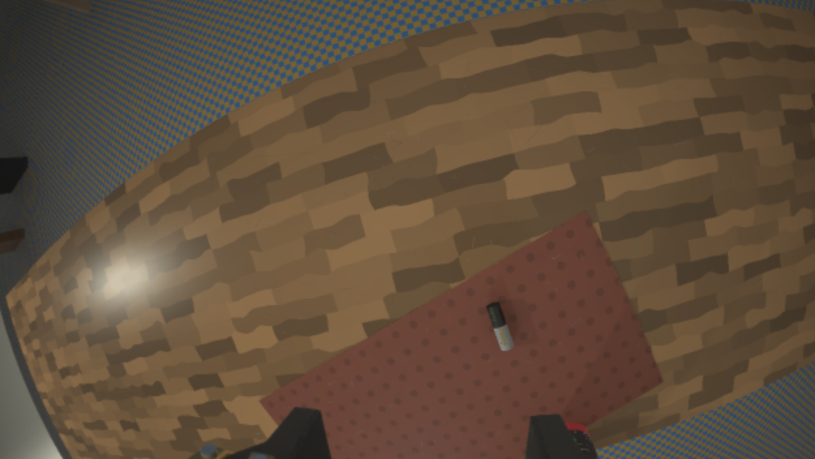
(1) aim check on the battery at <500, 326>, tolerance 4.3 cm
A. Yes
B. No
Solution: B
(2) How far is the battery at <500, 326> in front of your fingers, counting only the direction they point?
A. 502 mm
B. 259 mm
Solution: B
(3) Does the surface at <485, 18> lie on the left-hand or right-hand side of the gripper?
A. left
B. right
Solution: B
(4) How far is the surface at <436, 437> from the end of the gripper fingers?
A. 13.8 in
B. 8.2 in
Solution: A
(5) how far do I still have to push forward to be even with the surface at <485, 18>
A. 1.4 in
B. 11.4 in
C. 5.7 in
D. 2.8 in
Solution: B
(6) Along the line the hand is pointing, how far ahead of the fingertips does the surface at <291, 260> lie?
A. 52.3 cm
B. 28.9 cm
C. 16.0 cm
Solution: B
